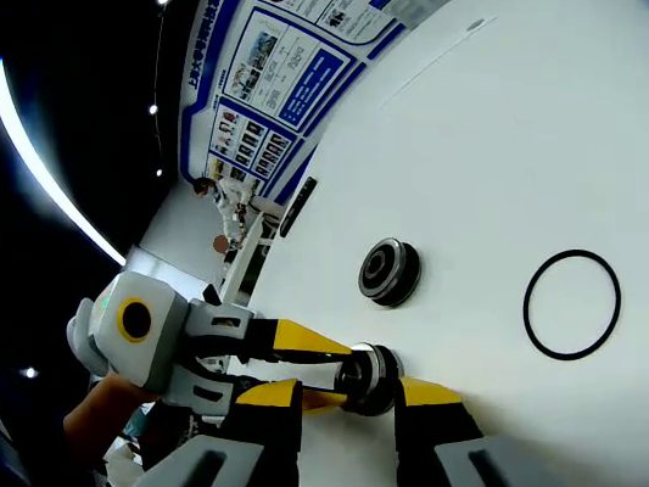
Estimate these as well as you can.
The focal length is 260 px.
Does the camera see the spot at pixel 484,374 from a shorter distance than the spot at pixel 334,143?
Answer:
Yes
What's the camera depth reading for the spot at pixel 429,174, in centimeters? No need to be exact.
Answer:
19
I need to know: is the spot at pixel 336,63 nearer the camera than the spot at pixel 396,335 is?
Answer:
No
